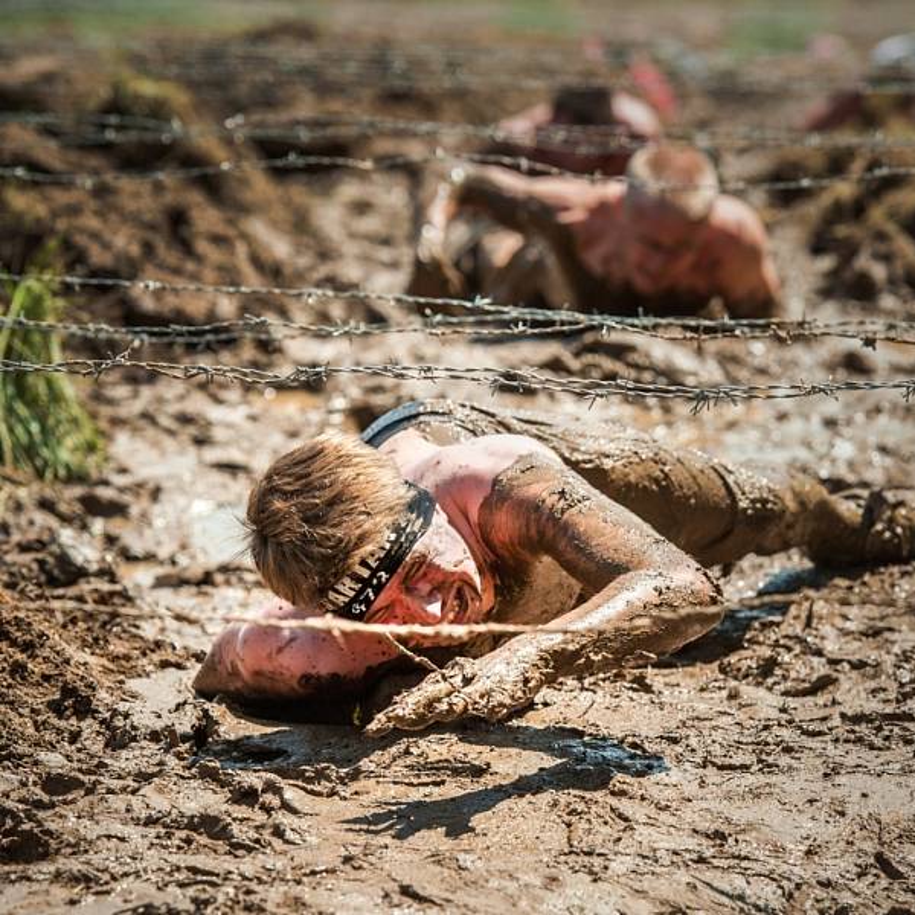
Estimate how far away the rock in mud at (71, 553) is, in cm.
978.9
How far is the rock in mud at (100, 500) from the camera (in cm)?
1128.1
